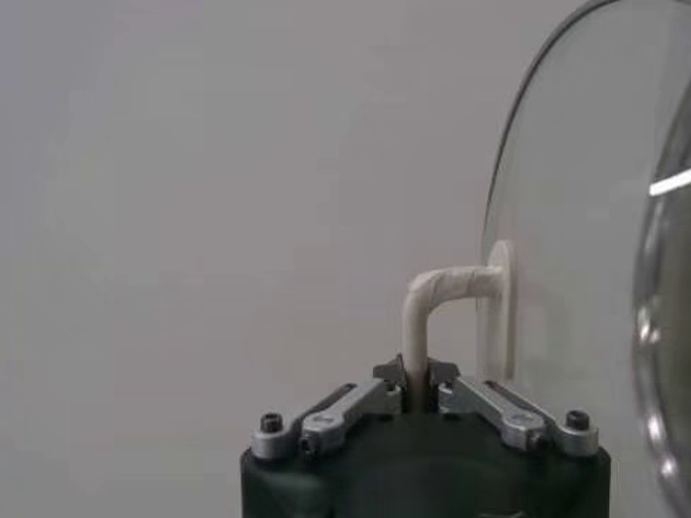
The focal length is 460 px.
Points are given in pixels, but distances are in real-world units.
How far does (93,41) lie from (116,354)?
16.22 inches

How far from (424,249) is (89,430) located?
0.45 metres

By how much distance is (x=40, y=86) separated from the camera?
63.9cm

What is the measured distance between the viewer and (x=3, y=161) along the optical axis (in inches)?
24.73

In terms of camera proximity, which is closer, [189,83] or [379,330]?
[379,330]

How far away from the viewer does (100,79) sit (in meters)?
0.64

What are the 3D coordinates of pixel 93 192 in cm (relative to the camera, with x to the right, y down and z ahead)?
(-31.6, -8.4, 61.2)

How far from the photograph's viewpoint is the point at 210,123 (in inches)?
24.11

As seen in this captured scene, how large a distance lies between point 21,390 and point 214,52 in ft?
1.59

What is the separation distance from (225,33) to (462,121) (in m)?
0.34

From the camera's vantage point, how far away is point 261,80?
0.62 meters

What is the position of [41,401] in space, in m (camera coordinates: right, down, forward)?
(-0.360, 0.170, 0.580)

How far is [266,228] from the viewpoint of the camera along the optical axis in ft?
1.88

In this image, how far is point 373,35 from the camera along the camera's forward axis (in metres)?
0.63

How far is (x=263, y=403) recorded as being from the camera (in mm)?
547

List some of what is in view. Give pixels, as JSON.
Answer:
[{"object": "cover", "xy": [567, 239]}]
